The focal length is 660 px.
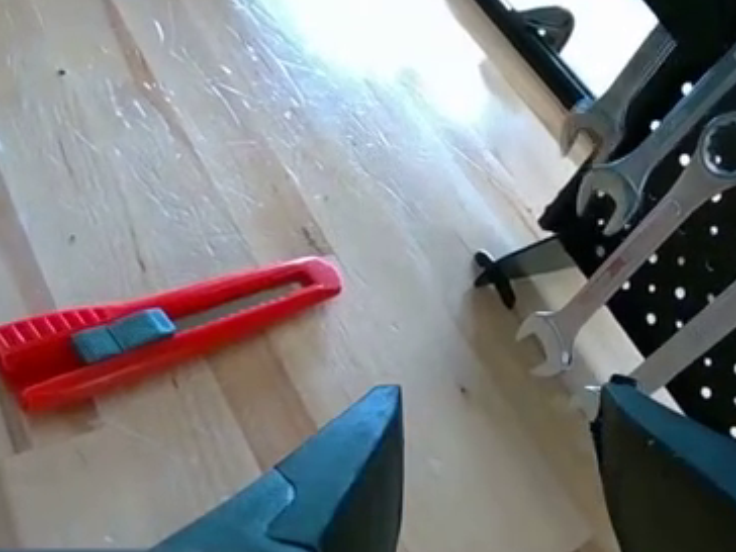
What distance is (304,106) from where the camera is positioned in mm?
412

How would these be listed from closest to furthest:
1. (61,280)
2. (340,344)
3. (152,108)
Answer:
1. (61,280)
2. (340,344)
3. (152,108)

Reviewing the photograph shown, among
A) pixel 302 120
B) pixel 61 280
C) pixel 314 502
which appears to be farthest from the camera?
pixel 302 120

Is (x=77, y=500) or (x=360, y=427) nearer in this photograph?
(x=360, y=427)

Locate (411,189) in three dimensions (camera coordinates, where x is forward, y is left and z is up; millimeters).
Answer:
(404, -28, 53)

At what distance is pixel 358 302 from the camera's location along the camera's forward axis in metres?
0.33

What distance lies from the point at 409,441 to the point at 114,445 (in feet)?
0.39

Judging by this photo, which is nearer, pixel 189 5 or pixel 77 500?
pixel 77 500

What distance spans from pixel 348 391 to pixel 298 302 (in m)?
0.05

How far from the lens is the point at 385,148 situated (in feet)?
1.38

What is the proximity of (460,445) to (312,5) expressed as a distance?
1.147 ft

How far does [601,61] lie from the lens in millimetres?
658

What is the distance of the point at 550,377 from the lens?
0.35 m

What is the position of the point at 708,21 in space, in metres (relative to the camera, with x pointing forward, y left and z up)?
(0.241, -0.131, 0.098)

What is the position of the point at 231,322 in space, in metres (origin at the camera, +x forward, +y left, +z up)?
(0.279, 0.055, -0.019)

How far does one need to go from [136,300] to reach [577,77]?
1.561 ft

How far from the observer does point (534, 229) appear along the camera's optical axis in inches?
17.13

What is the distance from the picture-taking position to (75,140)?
1.046ft

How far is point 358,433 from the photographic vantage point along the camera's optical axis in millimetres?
85

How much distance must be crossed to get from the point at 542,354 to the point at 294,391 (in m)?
0.15

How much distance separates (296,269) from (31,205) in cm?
11.1

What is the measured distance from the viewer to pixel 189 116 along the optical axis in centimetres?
36.2

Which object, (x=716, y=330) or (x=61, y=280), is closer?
(x=716, y=330)
